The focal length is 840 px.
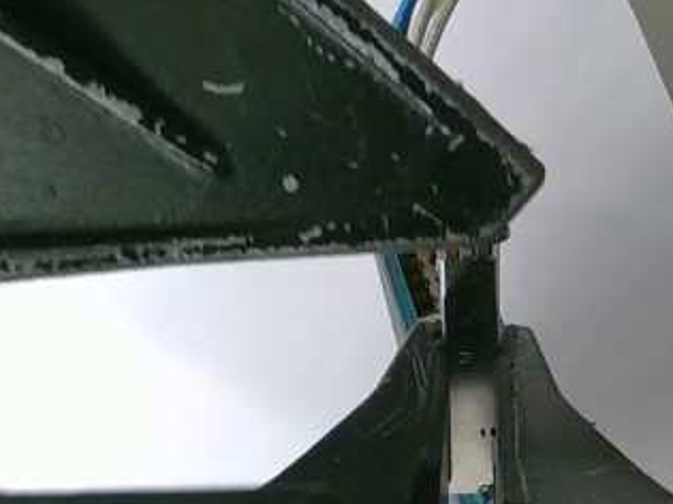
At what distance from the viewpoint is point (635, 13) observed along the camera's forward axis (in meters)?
0.73

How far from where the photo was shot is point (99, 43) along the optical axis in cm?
9.3

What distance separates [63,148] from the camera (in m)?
0.10

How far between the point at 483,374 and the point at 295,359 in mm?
600

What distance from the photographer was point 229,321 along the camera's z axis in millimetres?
723

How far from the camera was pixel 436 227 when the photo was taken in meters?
0.10

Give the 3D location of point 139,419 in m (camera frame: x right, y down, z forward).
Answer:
(-0.157, 0.137, 0.715)

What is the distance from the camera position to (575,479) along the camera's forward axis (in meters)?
0.08

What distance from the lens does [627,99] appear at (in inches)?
28.53

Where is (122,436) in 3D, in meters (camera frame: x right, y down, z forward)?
(-0.170, 0.150, 0.714)

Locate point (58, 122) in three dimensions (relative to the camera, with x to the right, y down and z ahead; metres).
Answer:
(-0.030, -0.014, 0.097)

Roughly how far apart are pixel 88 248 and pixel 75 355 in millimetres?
661

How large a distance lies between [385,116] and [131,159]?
0.03m

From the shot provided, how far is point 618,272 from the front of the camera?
699 mm

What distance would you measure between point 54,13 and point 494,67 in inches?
27.01

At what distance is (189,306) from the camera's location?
72.9 centimetres

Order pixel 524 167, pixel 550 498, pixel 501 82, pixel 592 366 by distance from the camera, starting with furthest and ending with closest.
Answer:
pixel 501 82
pixel 592 366
pixel 524 167
pixel 550 498

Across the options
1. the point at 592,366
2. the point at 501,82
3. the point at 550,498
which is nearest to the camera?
the point at 550,498

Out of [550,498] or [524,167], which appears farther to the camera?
[524,167]

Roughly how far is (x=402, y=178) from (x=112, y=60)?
34 millimetres

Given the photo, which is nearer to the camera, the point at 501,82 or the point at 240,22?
the point at 240,22

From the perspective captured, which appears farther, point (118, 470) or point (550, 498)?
point (118, 470)

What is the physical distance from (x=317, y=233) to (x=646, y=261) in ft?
2.16
